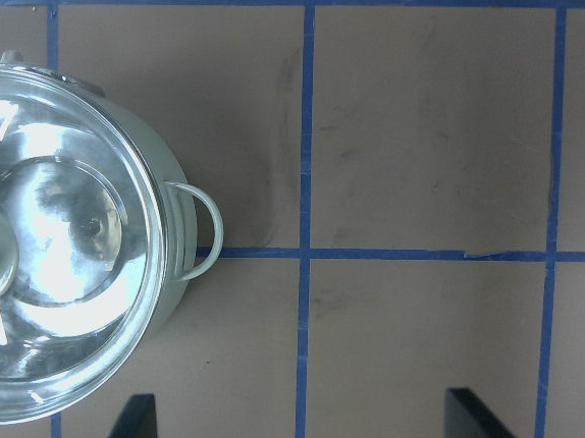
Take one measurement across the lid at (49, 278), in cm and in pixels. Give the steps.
Physical span ≈ 23.0 cm
Edges: (49, 72), (49, 413)
Apparent span = 413 - 72 = 341 px
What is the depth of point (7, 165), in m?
0.406
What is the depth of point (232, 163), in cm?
44.9
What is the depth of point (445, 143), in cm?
44.4
